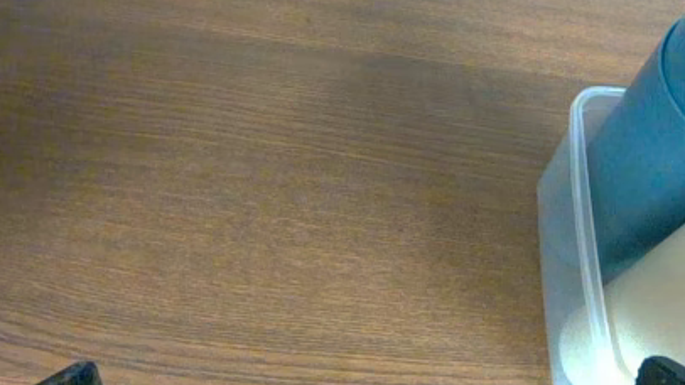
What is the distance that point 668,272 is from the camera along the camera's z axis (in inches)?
8.57

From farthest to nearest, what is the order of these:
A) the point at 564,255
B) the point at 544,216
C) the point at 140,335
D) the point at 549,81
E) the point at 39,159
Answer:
the point at 549,81
the point at 39,159
the point at 544,216
the point at 140,335
the point at 564,255

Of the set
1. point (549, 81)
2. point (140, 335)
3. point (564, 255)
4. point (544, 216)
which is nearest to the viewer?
point (564, 255)

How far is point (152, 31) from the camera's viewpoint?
1.493 feet

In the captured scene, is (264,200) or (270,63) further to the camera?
(270,63)

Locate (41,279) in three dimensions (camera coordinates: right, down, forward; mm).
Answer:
(-192, 56, 361)

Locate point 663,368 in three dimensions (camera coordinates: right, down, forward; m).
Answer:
(0.052, 0.028, 0.084)

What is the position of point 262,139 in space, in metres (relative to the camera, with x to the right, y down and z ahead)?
(-0.059, -0.039, 0.411)

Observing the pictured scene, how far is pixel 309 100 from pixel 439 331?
0.199 m

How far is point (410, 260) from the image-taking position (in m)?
0.371

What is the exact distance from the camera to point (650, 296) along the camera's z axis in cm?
23.3

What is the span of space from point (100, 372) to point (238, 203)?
13.4 centimetres

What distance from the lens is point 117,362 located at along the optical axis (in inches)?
13.34

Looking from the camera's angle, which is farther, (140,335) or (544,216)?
(544,216)

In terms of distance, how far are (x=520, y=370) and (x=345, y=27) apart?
0.299 metres

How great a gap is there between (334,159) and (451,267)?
0.115 metres

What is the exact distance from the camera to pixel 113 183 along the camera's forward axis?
1.289 ft

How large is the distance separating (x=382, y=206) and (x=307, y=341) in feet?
0.349

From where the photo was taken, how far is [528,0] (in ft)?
1.577

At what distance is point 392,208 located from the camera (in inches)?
15.29

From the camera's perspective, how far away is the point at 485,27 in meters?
0.465

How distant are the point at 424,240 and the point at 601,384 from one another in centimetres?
15.3

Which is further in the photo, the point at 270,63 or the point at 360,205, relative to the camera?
the point at 270,63
